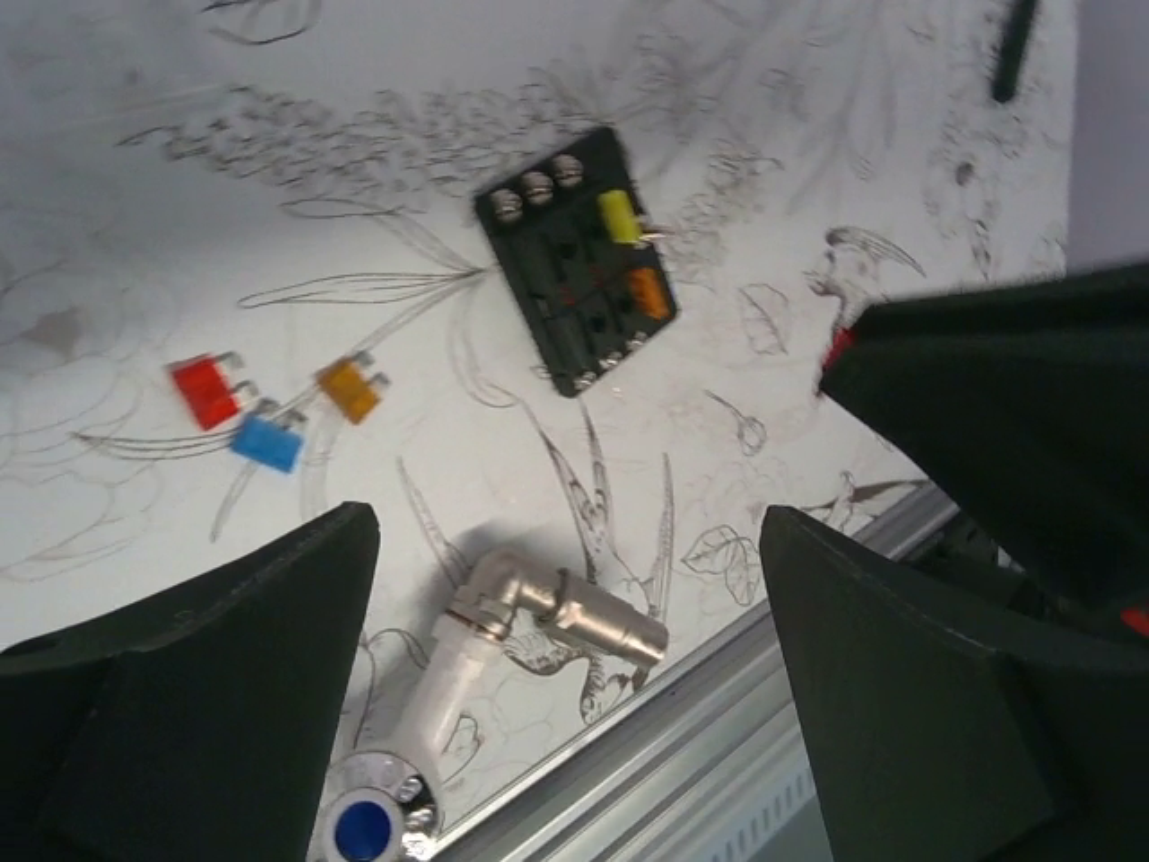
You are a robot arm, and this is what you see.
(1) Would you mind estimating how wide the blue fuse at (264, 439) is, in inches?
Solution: 0.7 inches.
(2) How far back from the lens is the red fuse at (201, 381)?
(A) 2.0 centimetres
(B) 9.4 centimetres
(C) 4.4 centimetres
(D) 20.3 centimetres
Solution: D
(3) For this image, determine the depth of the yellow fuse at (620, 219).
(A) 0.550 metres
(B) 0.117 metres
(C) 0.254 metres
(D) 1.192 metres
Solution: C
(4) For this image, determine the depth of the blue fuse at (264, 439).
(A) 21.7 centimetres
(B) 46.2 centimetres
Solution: A
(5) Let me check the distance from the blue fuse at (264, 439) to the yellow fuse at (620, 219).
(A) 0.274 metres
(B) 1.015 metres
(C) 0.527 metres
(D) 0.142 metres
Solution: D
